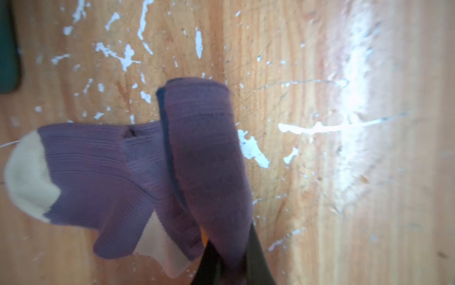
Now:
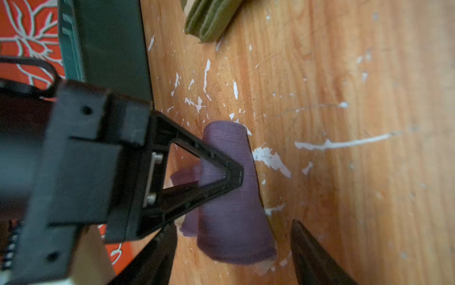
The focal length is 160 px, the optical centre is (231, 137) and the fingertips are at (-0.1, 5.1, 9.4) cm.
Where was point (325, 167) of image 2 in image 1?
[311, 154]
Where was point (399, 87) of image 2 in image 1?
[398, 69]
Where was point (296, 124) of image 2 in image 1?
[283, 102]
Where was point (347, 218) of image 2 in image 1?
[327, 209]
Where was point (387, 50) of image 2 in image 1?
[394, 28]
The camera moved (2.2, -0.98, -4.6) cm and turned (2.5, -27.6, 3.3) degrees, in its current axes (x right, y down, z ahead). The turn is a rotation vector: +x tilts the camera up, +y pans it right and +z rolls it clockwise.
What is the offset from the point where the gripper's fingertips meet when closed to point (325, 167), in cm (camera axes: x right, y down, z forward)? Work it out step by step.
Same point in image 1: (311, 154)
Lens distortion: small
Without the rotation = (311, 154) rotated by (-2.5, 27.6, -3.3) degrees = (456, 162)
Disparity in x = 456 - 325 = 131 px
Pixels from centre = 456 - 231 = 225 px
Depth = (focal length * move right - pixels from centre * move ahead) / disparity = (160 * 2.2 - 225 * (-4.6)) / 131 = (352 - (-1035)) / 131 = 1387 / 131 = 10.6 cm
Right of the camera = (x - centre x) * depth / focal length = (325 - 231) * 10.6 / 160 = 6.2 cm
Down from the camera = (y - centre y) * depth / focal length = (167 - 137) * 10.6 / 160 = 2.0 cm
Offset = (right, down, depth) - fingertips = (6.2, 2.0, 10.6) - (-0.1, 5.1, 9.4) = (6.3, -3.1, 1.2) cm
Between the fingers? no
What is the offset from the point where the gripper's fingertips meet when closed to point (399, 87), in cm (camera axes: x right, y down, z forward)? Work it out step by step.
Same point in image 1: (398, 69)
Lens distortion: small
Without the rotation = (398, 69) rotated by (-2.5, 27.6, -3.3) degrees = (744, -37)
Disparity in x = 744 - 399 = 345 px
Pixels from centre = 744 - 231 = 513 px
Depth = (focal length * move right - pixels from centre * move ahead) / disparity = (160 * 2.2 - 513 * (-4.6)) / 345 = (352 - (-2359.8)) / 345 = 2711.8 / 345 = 7.9 cm
Right of the camera ≈ 8.3 cm
Down from the camera ≈ -2.3 cm
Offset = (right, down, depth) - fingertips = (8.3, -2.3, 7.9) - (-0.1, 5.1, 9.4) = (8.4, -7.4, -1.5) cm
Between the fingers? no
